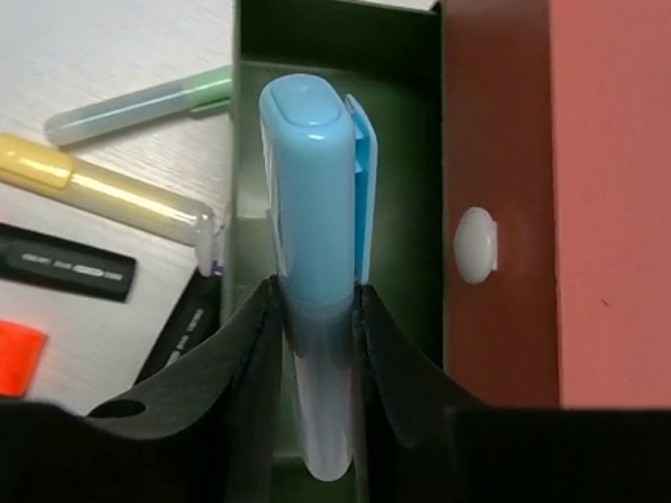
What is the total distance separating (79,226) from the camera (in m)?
0.33

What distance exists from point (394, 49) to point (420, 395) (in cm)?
19.6

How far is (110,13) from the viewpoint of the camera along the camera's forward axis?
339 mm

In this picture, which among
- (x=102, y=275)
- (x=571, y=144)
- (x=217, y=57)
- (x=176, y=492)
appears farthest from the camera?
(x=217, y=57)

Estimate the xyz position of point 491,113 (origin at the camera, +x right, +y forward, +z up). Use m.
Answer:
(0.044, 0.172, 0.039)

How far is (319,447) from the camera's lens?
0.540 ft

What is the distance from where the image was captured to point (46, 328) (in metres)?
0.32

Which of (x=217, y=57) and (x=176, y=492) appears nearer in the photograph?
(x=176, y=492)

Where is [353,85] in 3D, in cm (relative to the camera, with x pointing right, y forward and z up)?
(0.8, 27.7, 7.6)

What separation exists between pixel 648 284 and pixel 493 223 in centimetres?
4.2

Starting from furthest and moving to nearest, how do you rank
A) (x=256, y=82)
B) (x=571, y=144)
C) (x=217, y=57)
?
1. (x=217, y=57)
2. (x=256, y=82)
3. (x=571, y=144)

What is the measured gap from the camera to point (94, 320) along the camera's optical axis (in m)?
0.33

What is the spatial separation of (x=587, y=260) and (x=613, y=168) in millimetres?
23

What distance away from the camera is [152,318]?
0.33 meters

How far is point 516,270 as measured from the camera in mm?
155

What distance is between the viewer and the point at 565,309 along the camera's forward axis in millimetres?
137

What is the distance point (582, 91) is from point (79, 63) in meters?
0.28

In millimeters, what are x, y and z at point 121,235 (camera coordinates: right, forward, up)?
(-116, 333, 9)

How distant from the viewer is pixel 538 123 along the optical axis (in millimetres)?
146

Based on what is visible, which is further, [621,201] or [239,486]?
[621,201]

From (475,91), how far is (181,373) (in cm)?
13.2

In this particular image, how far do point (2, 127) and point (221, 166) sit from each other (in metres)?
0.12

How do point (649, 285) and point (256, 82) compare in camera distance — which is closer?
point (649, 285)
